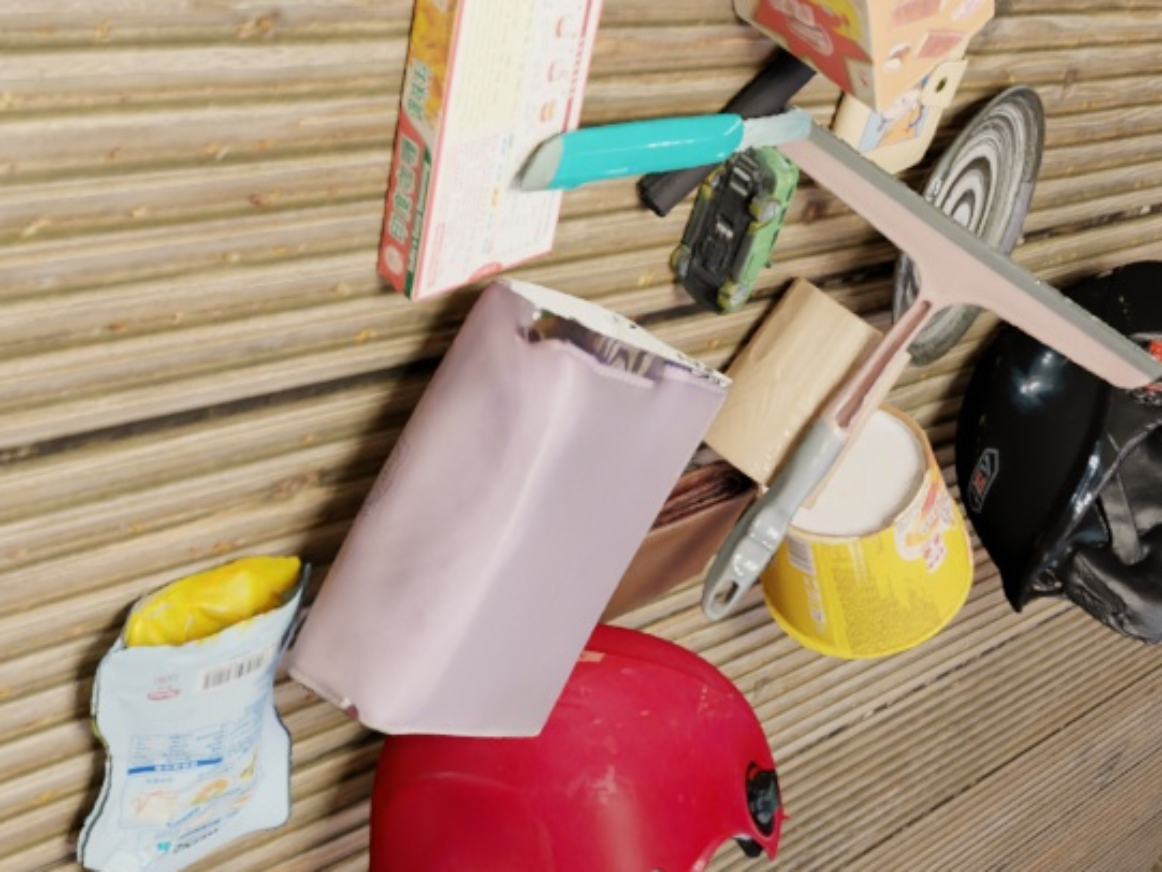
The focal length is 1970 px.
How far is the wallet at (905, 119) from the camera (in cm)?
103.8
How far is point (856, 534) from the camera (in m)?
1.155
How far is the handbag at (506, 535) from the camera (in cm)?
88.9
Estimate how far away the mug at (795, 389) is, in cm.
111.4
